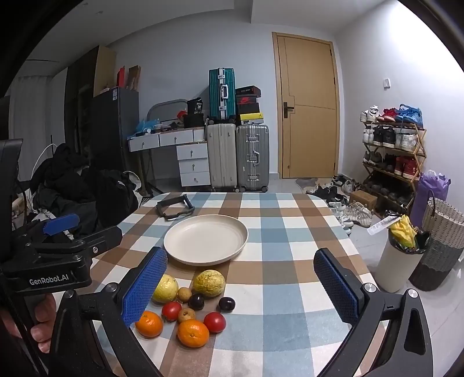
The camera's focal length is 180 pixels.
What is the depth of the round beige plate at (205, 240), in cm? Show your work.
Real size ≈ 19.4 cm
Edge pixels: (164, 245), (248, 234)
Size in the image = sqrt((248 - 164)^2 + (245 - 234)^2) = 85 px
Depth = focal length * real size / size in the image = 180 * 19.4 / 85 = 41.1 cm
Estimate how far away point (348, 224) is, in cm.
114.3
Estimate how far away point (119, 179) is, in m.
0.91
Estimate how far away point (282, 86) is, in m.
1.95
